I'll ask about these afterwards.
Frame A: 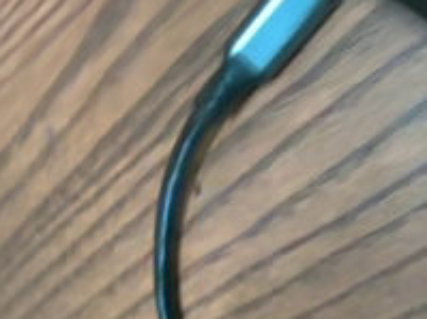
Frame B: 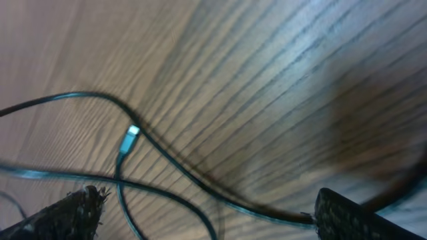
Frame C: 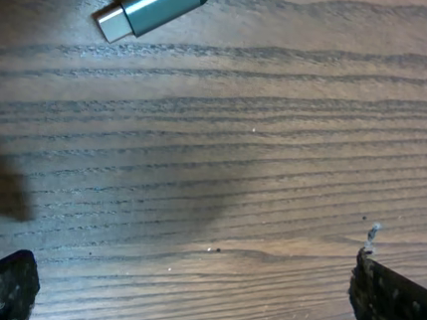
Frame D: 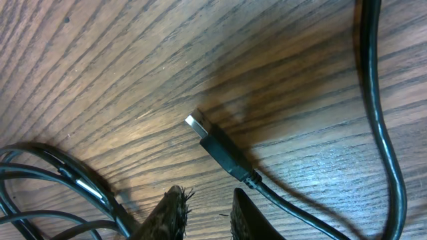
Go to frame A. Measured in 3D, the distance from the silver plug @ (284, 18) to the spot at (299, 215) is 40 mm.
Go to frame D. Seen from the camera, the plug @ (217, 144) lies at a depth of 104 mm.
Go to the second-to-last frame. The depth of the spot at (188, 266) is 147 mm.
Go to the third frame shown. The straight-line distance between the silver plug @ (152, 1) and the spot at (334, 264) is 183 mm.
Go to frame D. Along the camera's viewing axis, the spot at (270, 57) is 91 mm out.
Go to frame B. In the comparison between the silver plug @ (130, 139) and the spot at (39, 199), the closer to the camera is the silver plug @ (130, 139).
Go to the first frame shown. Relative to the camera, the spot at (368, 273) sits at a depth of 135 mm.
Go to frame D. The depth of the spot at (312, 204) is 113 mm.
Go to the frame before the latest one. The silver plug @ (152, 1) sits 84 mm from the camera.
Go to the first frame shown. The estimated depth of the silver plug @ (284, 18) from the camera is 138 mm.
